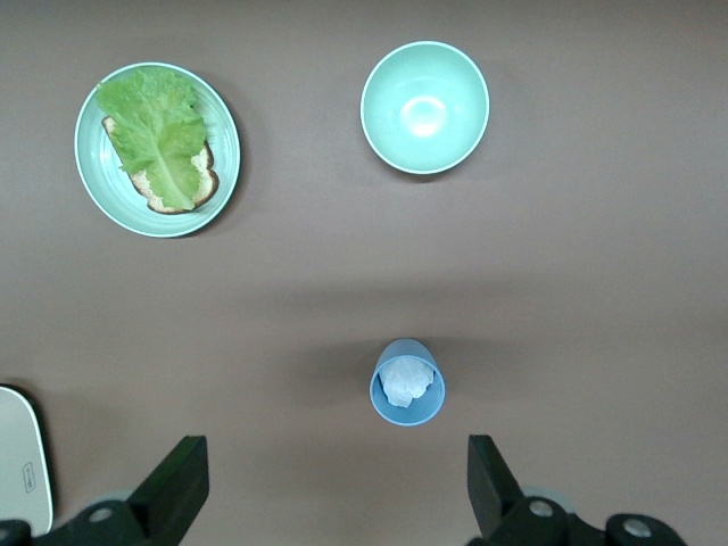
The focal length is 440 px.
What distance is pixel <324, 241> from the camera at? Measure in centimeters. 54.5 cm
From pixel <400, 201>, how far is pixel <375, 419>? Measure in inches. 11.1 in
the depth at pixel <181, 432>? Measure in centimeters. 59.8 cm
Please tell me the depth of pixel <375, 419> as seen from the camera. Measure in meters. 0.579 m
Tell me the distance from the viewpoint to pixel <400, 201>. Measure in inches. 20.9 in
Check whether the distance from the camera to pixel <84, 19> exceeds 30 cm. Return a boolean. true
